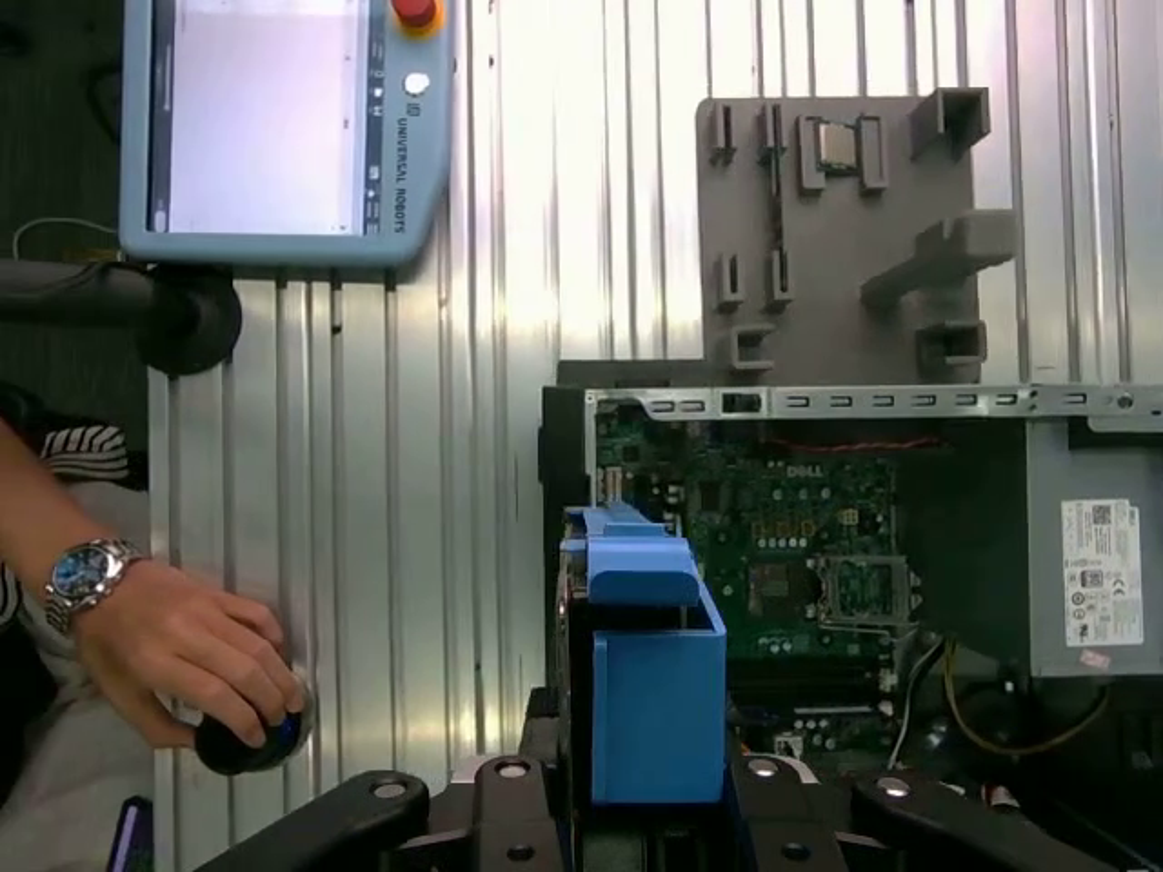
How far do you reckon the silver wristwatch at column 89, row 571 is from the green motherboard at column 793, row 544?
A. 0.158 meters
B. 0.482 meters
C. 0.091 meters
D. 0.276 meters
B

